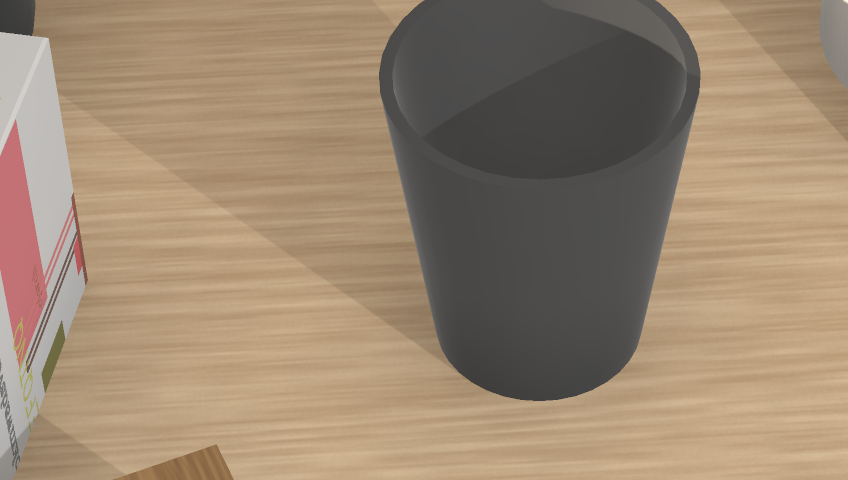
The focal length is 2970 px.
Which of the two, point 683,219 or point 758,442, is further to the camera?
point 683,219

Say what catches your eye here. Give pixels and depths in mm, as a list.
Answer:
- cup (539, 111): 702 mm

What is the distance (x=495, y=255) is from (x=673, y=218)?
0.096 m

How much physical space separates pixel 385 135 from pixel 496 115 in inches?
2.58

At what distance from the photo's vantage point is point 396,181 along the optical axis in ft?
2.457

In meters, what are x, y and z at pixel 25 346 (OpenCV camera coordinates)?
(-0.091, 0.024, 0.682)

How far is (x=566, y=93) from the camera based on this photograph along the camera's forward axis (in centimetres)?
69.7

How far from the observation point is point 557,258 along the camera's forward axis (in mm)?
652

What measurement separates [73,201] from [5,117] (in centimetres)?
5.9

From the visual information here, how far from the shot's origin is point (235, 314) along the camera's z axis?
720mm

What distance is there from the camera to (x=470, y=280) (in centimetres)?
66.6

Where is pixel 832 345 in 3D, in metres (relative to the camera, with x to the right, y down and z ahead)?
(0.097, 0.025, 0.708)

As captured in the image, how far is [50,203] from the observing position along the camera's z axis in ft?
2.253

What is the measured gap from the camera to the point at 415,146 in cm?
64.0

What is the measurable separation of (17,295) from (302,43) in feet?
0.472

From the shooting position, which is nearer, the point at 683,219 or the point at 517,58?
the point at 517,58

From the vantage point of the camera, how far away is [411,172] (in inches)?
25.65

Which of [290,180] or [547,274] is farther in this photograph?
[290,180]
